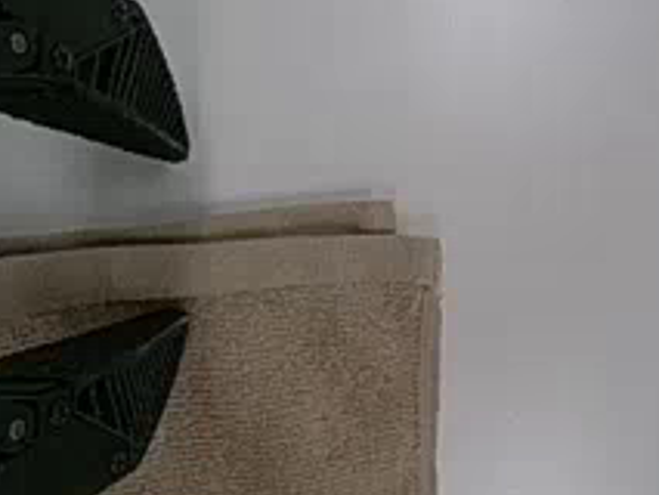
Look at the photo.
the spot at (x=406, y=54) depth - 233 mm
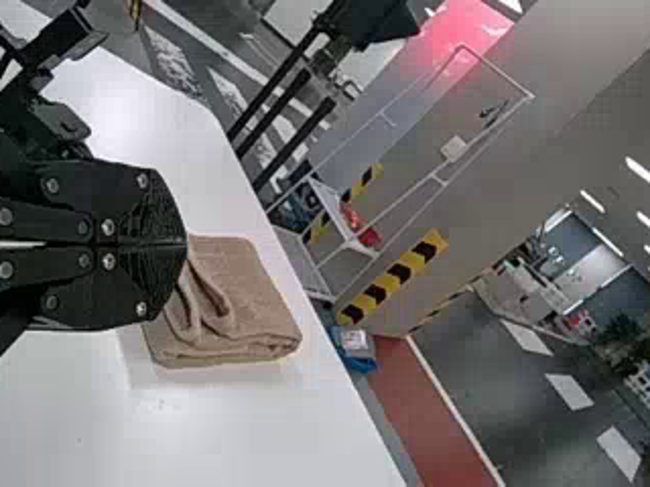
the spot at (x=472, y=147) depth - 2349 mm
